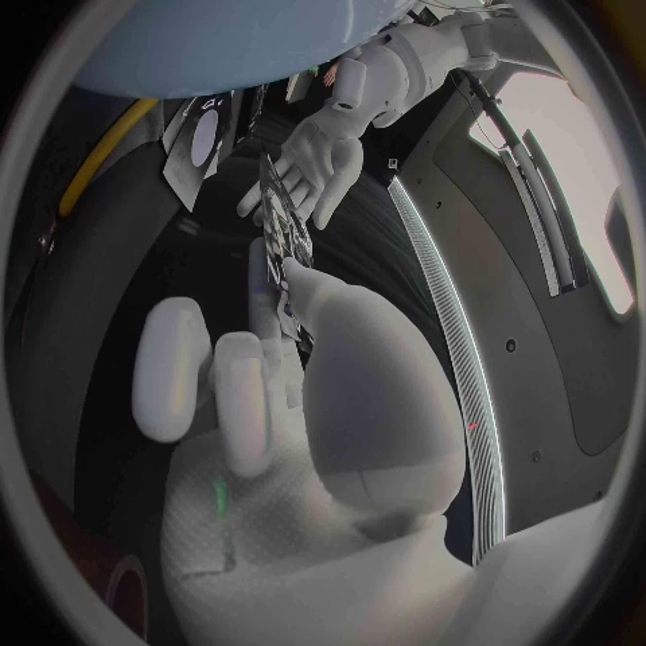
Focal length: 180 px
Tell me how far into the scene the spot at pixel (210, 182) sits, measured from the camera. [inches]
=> roughly 27.5 inches
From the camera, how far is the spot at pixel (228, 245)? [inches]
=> roughly 24.6 inches
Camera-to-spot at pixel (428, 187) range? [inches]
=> roughly 63.8 inches
